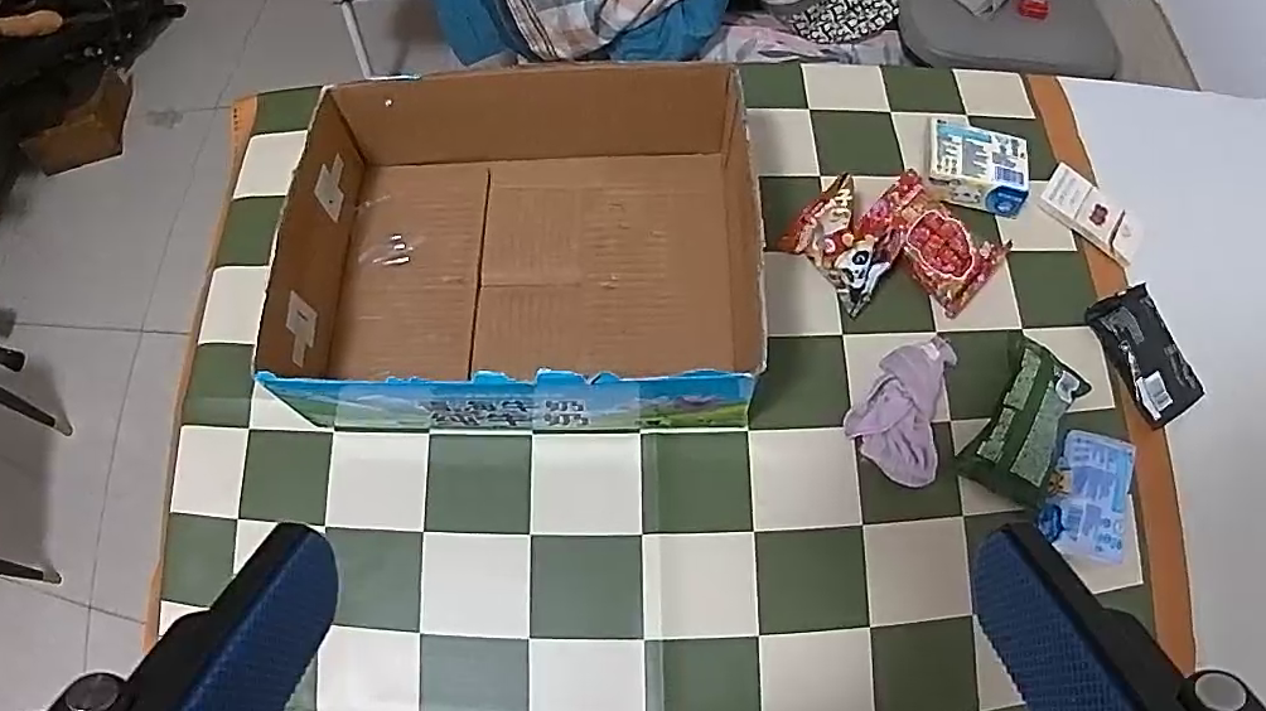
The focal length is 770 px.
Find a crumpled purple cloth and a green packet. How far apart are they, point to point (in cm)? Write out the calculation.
Crumpled purple cloth: at (900, 412), depth ~ 51.2 cm
Green packet: at (1023, 420), depth ~ 50.8 cm
Gap across the image ~ 9.5 cm
Depth gap = 51.2 - 50.8 = 0.4 cm
Straight-line distance = sqrt(gap across the image**2 + depth gap**2) = sqrt(9.5**2 + 0.4**2) = 9.5 cm
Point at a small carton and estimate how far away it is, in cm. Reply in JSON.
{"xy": [979, 161], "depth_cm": 60.2}
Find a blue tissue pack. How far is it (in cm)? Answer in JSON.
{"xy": [1091, 492], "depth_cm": 48.5}
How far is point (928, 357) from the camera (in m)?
0.53
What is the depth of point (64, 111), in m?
1.46
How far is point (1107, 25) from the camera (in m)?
1.13
